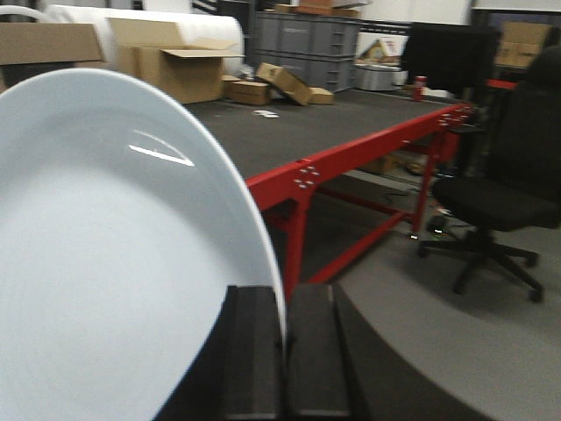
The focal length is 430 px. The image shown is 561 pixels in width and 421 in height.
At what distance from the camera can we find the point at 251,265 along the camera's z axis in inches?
5.87

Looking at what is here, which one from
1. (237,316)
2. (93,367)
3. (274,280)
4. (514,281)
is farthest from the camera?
(514,281)

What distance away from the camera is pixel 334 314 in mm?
104

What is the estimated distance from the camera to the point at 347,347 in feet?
0.288

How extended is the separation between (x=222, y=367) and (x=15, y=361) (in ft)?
0.416

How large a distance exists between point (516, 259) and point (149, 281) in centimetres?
269.6

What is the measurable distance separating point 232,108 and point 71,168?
5.838 ft

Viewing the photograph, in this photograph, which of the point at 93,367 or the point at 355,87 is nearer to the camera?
the point at 93,367

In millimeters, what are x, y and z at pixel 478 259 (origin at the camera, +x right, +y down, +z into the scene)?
(971, 316, 2220)

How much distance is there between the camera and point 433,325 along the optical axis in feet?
6.113

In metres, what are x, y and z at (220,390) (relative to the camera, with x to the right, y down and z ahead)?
(-0.011, 0.035, 0.080)

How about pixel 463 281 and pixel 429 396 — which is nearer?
pixel 429 396

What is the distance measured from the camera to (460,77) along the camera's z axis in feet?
8.329

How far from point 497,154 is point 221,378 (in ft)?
8.140

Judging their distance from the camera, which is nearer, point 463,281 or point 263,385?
point 263,385

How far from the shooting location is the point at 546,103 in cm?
214.6

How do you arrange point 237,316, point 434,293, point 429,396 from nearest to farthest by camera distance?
point 429,396 → point 237,316 → point 434,293

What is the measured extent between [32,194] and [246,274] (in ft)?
0.333

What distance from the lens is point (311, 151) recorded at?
136.1 cm

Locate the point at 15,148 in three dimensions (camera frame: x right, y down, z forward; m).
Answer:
(-0.111, -0.019, 0.184)

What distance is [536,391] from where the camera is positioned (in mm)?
1554

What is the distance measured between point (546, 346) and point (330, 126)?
4.069 feet

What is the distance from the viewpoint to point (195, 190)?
164 millimetres
